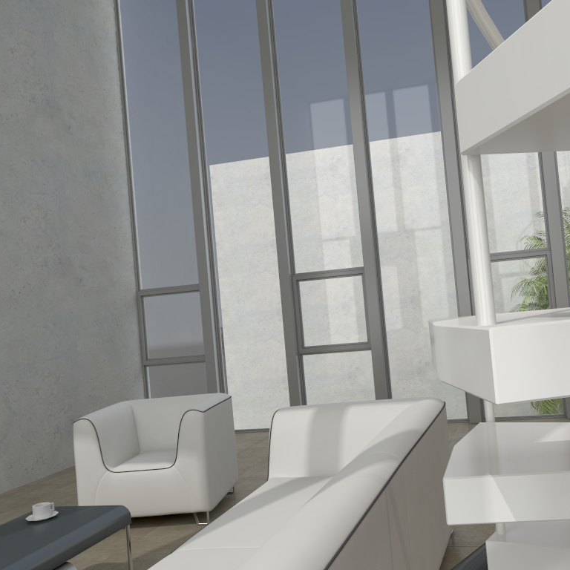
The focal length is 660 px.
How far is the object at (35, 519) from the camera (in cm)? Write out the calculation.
Opposite edges: (25, 519), (58, 514)
Physical size ≈ 15.1 cm
Size in the image = √((58 − 25)² + (519 − 514)²) = 33 px
Distance from the camera = focal length × physical size ÷ size in the image = 660 × 15.1 ÷ 33 = 302.0 cm
